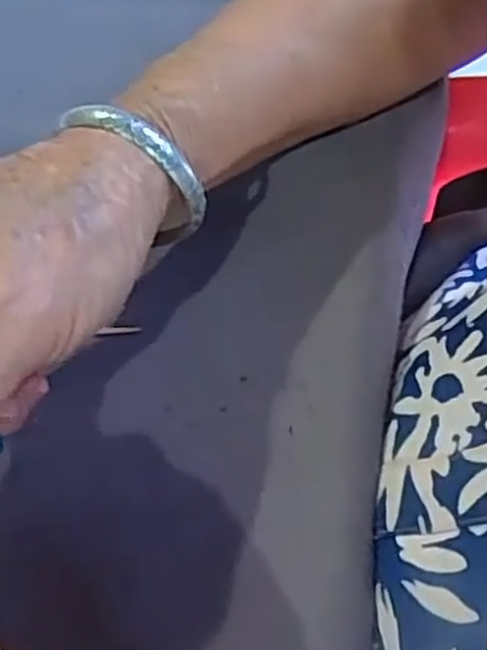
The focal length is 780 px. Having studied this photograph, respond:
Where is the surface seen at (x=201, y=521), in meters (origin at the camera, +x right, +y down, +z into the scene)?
(-0.013, 0.063, 0.253)

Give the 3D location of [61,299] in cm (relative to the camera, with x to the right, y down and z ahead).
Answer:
(-4.6, -0.6, 19.9)

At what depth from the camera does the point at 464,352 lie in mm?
264

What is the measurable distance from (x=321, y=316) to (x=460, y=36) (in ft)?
0.41

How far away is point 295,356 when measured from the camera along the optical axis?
27.5 cm

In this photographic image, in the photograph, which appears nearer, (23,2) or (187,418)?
(187,418)

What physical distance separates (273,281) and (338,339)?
3.3 centimetres

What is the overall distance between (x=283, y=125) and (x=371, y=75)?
47mm

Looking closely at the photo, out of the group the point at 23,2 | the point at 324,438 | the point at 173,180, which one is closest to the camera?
the point at 173,180

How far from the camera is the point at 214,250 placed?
0.29 metres

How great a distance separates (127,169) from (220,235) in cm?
8.0

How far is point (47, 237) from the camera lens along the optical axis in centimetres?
20.1

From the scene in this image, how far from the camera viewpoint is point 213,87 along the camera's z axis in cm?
24.2

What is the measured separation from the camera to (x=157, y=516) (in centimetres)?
25.6

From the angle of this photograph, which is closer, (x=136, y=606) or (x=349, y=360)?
(x=136, y=606)

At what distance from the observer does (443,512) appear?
232 mm

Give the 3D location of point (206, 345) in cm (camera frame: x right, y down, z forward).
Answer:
(-1.3, 0.7, 28.1)

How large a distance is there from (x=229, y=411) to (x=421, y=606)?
0.09 m

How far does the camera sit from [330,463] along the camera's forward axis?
257 mm

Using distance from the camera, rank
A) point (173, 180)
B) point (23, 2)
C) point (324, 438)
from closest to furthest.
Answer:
point (173, 180) → point (324, 438) → point (23, 2)

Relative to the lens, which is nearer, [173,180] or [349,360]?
[173,180]

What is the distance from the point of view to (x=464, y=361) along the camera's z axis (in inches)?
10.25

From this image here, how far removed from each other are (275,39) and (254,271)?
8.3cm
